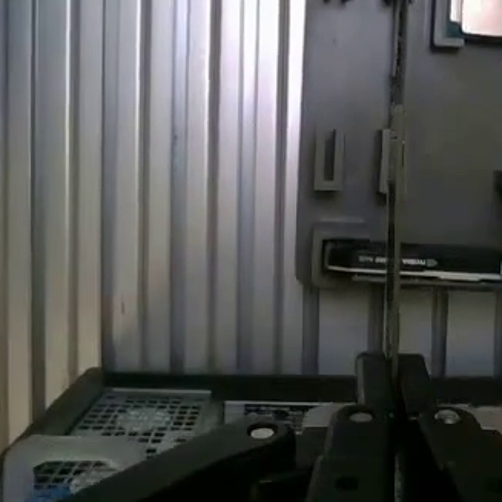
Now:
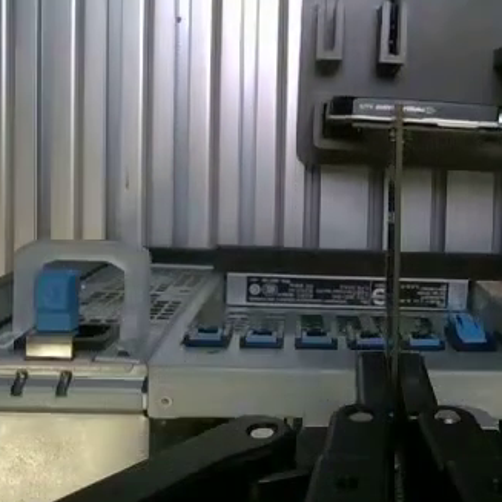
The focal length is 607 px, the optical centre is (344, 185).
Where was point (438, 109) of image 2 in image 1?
[439, 260]
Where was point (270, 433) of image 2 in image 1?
on the gripper
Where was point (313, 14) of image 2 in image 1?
[312, 142]
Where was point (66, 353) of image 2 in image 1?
out of view
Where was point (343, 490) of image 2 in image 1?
on the gripper
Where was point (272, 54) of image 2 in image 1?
[270, 173]
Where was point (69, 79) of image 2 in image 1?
[63, 201]
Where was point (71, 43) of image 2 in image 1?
[65, 165]
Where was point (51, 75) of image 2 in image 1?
[45, 198]
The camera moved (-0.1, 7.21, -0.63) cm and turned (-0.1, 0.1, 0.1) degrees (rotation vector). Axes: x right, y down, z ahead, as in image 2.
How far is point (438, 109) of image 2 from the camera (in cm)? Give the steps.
Same point in image 1: (439, 260)
Lens distortion: small
Without the rotation = (439, 260) rotated by (0.1, -0.1, -0.1) degrees = (438, 259)
Shift in y = 259 - 109 = 150 px
Pixels from centre = 259 - 185 = 74 px
Depth = (focal length × move down - pixels from centre × move ahead) / shift = (607 × 7.21 - 74 × (-0.63)) / 150 = (4376.47 - (-46.62)) / 150 = 4423.09 / 150 = 29.5 cm
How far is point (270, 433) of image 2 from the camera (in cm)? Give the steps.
Same point in image 1: it moves with the camera, so can't triangulate
Estimated depth ≈ 10.0 cm
